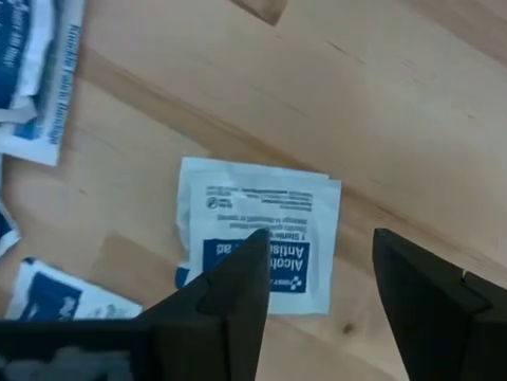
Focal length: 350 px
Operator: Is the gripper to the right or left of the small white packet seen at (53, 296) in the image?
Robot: right
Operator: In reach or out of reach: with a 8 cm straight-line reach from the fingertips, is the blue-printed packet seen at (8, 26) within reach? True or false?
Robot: False
